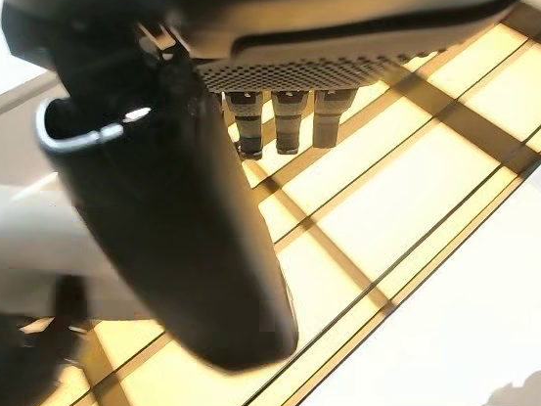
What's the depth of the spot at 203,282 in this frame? Somewhere near 0.069 m.
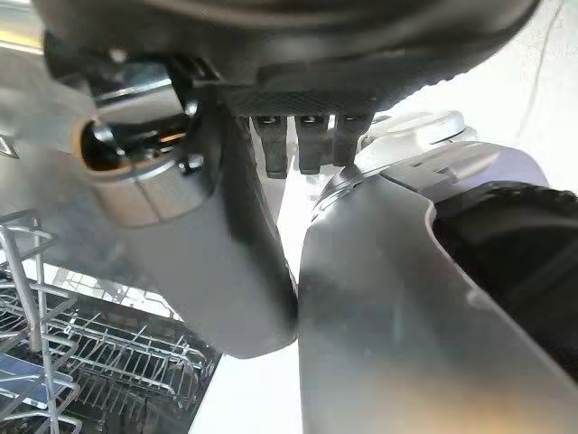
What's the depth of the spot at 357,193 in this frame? Somewhere near 0.108 m.
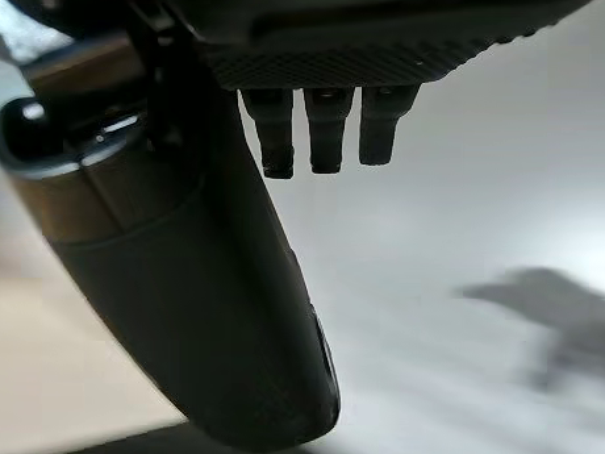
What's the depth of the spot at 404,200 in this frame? Somewhere near 0.235 m.
